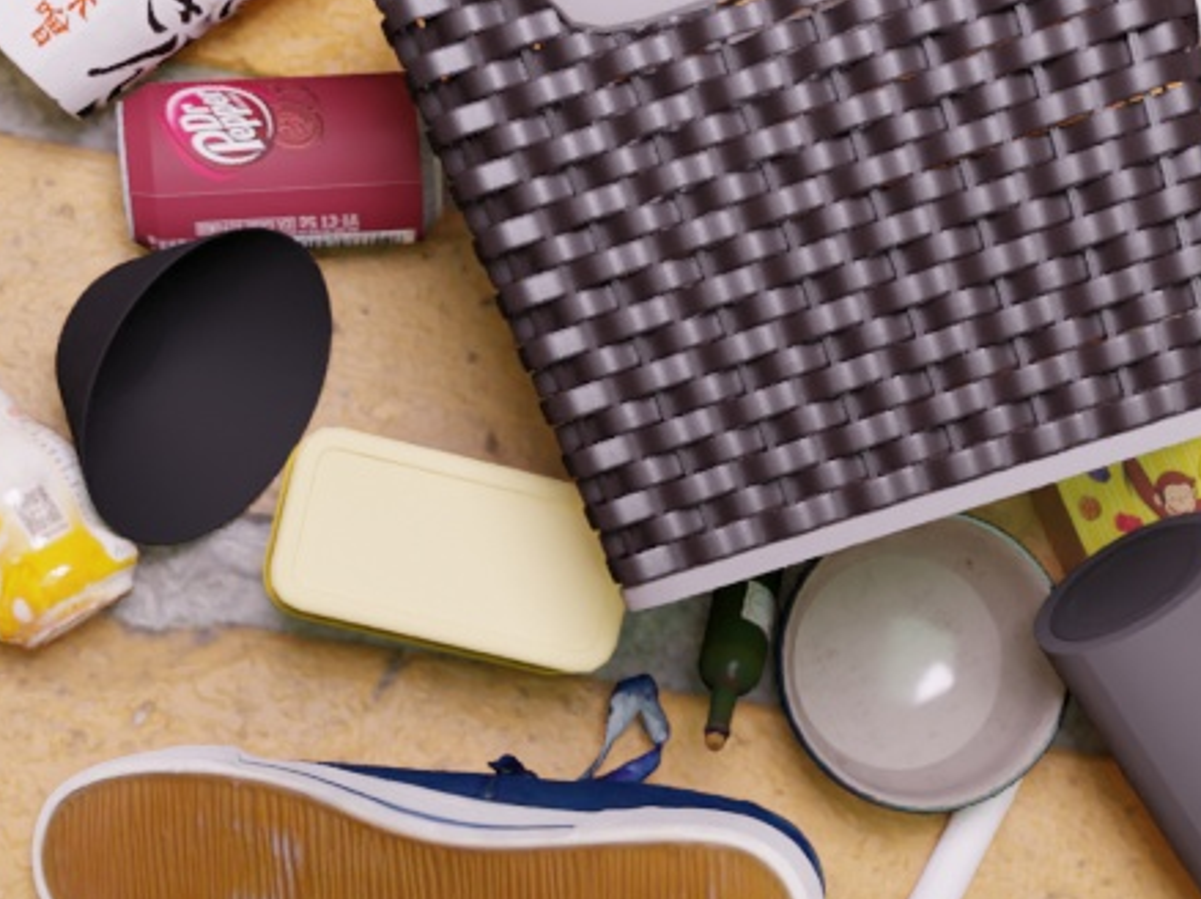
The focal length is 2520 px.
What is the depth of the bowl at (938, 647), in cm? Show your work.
Edge pixels: (936, 520), (936, 814)
Real span ≈ 11.4 cm
Span in pixels = 814 - 520 = 294 px
Depth = focal length * real span / span in pixels = 2520 * 11.4 / 294 = 97.7 cm
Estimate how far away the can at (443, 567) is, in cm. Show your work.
Edge pixels: (271, 524), (626, 605)
Real span ≈ 13.3 cm
Span in pixels = sqrt((626 - 271)^2 + (605 - 524)^2) = 364 px
Depth = focal length * real span / span in pixels = 2520 * 13.3 / 364 = 92.1 cm
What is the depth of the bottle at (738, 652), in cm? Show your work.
Edge pixels: (749, 579), (718, 750)
Real span ≈ 6.6 cm
Span in pixels = sqrt((749 - 718)^2 + (750 - 579)^2) = 174 px
Depth = focal length * real span / span in pixels = 2520 * 6.6 / 174 = 95.6 cm
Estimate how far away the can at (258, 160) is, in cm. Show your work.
Edge pixels: (120, 171), (432, 156)
Real span ≈ 11.6 cm
Span in pixels = sqrt((432 - 120)^2 + (171 - 156)^2) = 312 px
Depth = focal length * real span / span in pixels = 2520 * 11.6 / 312 = 93.7 cm
